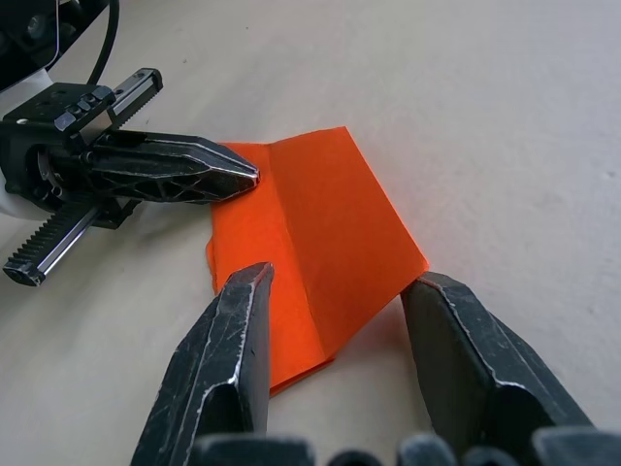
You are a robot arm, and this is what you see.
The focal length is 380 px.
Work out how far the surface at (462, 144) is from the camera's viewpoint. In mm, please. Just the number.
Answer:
135
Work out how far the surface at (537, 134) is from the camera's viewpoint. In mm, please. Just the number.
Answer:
123
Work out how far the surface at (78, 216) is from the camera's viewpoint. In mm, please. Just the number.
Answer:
163
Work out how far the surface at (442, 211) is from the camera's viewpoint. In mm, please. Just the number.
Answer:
126
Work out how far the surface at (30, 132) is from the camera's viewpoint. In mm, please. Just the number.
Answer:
145
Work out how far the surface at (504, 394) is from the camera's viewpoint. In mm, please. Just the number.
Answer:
60
